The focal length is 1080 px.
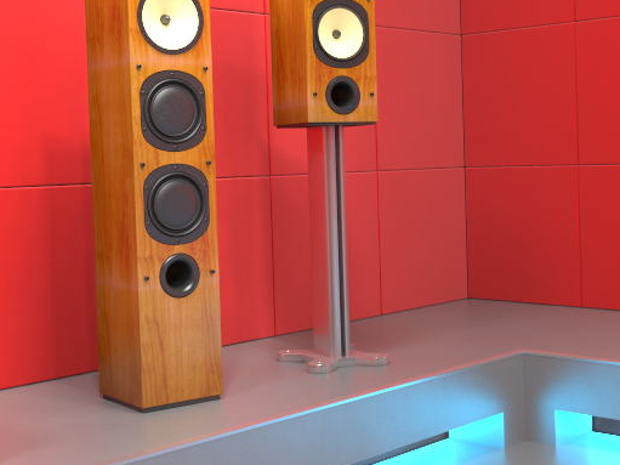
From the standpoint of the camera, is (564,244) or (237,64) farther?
(564,244)

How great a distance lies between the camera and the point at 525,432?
117 inches

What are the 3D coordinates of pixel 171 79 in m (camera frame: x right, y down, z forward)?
(-0.31, -0.34, 2.42)

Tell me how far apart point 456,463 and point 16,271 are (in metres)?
1.22

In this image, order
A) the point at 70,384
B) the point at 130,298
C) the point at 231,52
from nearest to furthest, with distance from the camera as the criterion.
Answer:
the point at 130,298 < the point at 70,384 < the point at 231,52

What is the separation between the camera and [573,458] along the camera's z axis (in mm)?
2793

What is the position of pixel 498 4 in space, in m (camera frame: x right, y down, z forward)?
(0.69, -0.84, 3.89)

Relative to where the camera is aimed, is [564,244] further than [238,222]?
Yes

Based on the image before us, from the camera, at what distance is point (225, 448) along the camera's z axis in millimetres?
2219

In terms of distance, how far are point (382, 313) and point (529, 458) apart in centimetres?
103

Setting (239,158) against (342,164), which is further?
(239,158)

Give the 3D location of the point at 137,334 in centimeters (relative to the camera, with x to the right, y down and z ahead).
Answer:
(-38, 22, 242)

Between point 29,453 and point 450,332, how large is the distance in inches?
61.1

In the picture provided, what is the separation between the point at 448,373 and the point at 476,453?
30 cm

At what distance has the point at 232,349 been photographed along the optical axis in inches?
126

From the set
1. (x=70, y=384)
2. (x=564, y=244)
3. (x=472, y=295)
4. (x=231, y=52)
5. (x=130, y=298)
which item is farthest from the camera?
(x=472, y=295)

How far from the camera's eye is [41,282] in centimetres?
281

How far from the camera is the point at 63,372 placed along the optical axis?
9.40 feet

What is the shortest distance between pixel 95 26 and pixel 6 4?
35 centimetres

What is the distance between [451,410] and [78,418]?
93cm

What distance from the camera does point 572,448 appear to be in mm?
2883

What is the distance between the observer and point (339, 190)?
2851 millimetres

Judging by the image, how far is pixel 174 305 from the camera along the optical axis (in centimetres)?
245
